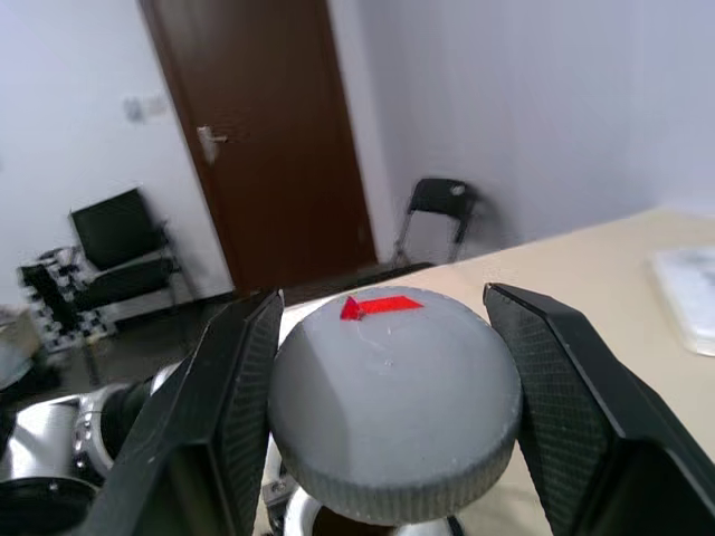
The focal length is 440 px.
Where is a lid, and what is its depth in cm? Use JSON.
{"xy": [393, 398], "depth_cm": 7.5}
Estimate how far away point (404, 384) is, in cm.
7.6
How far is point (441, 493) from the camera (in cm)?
6.6
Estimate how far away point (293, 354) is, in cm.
8.6
